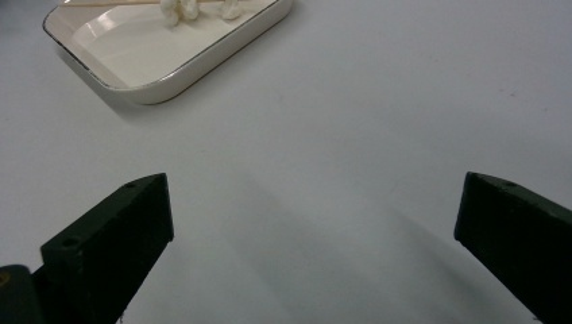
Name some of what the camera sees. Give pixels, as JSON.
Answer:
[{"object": "lumps", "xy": [178, 11]}]

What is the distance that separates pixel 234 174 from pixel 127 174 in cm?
5.6

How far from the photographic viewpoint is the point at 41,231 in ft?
0.443

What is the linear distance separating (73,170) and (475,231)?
180mm

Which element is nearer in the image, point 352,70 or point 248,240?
point 248,240

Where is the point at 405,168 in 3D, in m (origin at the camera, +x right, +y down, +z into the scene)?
(0.053, 0.003, 0.130)

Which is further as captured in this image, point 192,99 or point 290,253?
point 192,99

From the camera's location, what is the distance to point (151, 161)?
0.150m

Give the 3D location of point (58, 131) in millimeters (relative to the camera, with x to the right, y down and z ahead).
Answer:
(-134, -18, 172)

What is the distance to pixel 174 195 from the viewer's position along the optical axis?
137 millimetres

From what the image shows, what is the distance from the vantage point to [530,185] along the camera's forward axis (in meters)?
0.119

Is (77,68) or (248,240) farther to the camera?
(77,68)

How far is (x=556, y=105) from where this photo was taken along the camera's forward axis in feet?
0.459

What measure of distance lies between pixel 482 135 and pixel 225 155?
12.2 cm

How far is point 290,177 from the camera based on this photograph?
0.442 ft

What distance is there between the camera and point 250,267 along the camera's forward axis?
0.114m

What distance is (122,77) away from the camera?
7.47 inches

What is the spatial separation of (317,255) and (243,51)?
140mm
